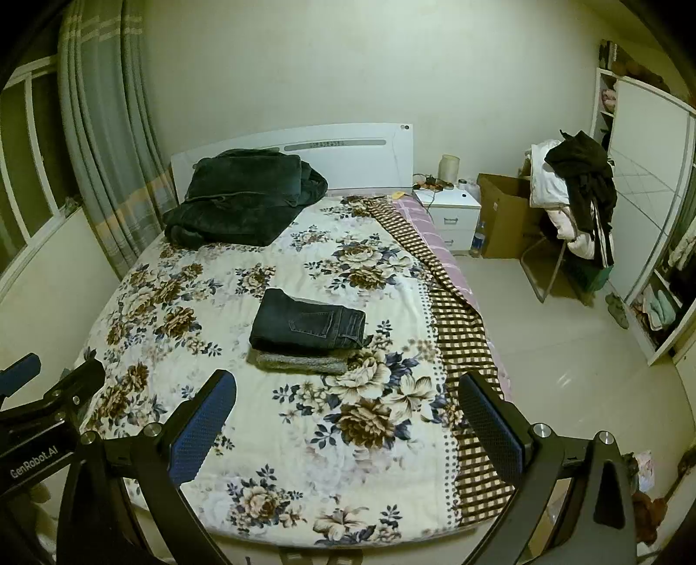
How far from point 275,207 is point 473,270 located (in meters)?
1.491

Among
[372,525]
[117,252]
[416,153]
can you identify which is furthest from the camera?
[416,153]

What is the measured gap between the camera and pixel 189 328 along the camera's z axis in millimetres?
888

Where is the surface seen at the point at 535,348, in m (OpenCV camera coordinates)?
(1.194, 0.329, 1.370)

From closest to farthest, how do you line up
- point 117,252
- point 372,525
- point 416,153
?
point 372,525, point 117,252, point 416,153

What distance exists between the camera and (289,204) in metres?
1.452

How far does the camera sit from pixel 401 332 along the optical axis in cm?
85.6

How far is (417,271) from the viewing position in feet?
3.525

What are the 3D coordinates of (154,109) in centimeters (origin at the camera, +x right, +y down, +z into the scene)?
(-143.1, -140.1, 123.3)

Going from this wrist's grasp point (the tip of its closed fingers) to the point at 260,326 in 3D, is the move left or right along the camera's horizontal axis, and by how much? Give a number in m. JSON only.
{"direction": "left", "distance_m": 0.249}

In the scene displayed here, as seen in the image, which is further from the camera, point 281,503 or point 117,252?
point 117,252

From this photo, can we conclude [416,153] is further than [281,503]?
Yes

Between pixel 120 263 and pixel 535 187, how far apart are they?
9.005 ft

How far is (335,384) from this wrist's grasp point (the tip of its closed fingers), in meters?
0.646

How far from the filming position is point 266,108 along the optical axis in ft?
4.725

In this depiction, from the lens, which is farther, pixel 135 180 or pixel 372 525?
pixel 135 180

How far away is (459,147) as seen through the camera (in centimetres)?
169.1

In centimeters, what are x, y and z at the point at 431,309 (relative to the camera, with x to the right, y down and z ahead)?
(30.1, 4.5, 91.4)

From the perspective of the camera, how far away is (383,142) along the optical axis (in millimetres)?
1622

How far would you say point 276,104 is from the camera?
1.428 metres

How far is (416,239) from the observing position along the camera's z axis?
1254 millimetres

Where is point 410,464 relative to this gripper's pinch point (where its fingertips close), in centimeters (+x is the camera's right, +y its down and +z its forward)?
(16.2, 39.2, 44.6)

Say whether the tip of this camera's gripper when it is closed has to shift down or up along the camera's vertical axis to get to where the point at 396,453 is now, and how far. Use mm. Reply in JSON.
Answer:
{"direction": "down", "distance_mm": 367}

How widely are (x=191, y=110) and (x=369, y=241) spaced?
163.2cm

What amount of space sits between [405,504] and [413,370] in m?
0.390

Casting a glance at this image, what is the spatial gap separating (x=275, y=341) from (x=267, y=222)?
0.792 metres

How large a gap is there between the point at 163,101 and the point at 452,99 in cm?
211.1
